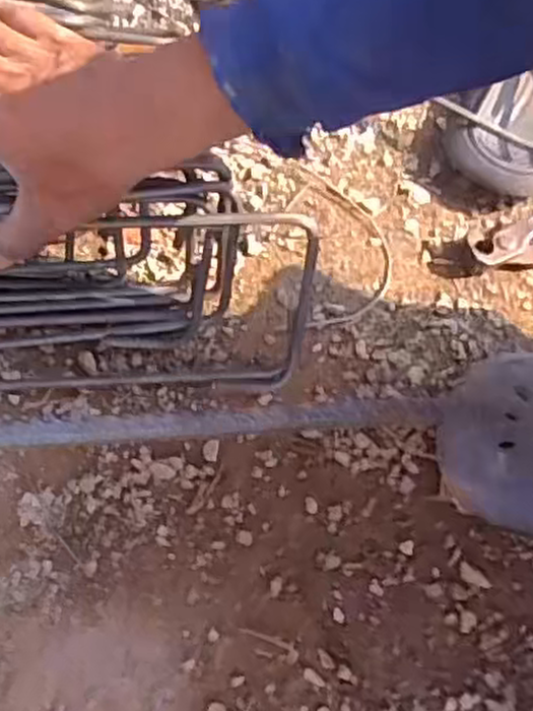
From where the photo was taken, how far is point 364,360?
515 millimetres

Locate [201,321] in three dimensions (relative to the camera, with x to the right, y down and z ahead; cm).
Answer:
(-4.5, -2.5, 50.5)

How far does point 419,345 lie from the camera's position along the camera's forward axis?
52.3cm

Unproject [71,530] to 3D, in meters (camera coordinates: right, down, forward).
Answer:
(-0.117, 0.101, 0.454)

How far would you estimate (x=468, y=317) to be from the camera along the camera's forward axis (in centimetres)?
53.7

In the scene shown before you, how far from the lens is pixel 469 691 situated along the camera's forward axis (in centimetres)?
45.8

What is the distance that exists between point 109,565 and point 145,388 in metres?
0.107

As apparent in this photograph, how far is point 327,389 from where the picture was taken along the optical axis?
502 mm

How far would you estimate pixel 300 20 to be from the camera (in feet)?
0.977

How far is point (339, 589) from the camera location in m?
0.465

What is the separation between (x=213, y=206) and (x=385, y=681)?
10.74 inches

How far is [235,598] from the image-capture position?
45.3 centimetres

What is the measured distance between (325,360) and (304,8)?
0.255 m

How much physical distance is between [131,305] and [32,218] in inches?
5.66

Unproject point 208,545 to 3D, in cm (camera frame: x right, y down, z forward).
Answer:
(-3.7, 10.7, 46.0)

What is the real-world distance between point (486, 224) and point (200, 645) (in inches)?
13.42

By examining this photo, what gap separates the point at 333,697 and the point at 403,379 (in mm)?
187

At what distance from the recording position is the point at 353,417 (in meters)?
0.302
